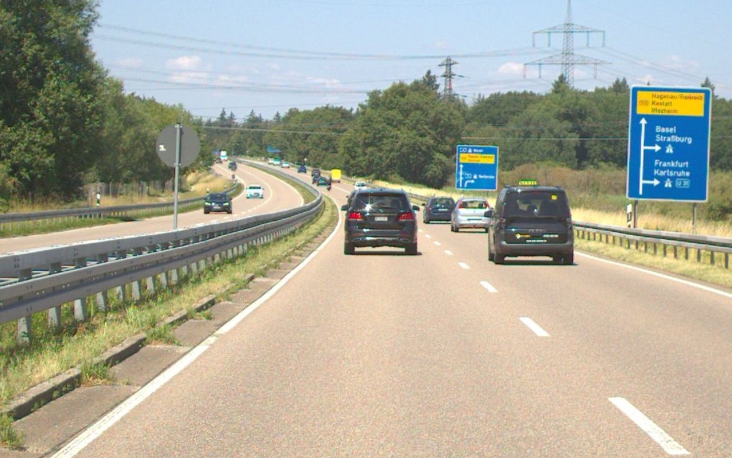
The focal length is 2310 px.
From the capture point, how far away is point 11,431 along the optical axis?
14078 millimetres

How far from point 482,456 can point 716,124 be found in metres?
58.5

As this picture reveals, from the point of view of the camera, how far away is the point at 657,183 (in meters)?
71.4

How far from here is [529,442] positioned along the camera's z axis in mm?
14671

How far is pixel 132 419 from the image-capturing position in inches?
635

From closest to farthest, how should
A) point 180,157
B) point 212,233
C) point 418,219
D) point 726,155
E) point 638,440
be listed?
1. point 638,440
2. point 180,157
3. point 212,233
4. point 418,219
5. point 726,155

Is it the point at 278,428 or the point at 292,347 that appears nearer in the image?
the point at 278,428

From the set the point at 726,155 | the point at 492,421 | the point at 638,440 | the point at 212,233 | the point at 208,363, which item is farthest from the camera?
the point at 726,155

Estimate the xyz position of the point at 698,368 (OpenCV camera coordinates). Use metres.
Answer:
(3.06, 1.27, 21.20)

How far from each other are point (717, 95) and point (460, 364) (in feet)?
168

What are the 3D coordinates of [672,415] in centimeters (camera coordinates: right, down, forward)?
(220, 133, 1652)

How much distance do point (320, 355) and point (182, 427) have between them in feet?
22.7

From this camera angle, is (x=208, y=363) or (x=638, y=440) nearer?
(x=638, y=440)

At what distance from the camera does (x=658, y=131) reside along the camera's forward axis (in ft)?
234

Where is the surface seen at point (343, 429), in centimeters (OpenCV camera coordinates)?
(-15, 133, 1544)

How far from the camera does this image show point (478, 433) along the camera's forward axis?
15.2 metres

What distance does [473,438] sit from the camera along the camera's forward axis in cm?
1489

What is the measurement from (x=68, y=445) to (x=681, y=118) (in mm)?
58177

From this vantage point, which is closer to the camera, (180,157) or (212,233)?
(180,157)

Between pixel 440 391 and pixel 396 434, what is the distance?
3233 millimetres

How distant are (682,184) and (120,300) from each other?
1774 inches

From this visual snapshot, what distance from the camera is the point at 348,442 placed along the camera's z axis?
1455cm

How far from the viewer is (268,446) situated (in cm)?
1440
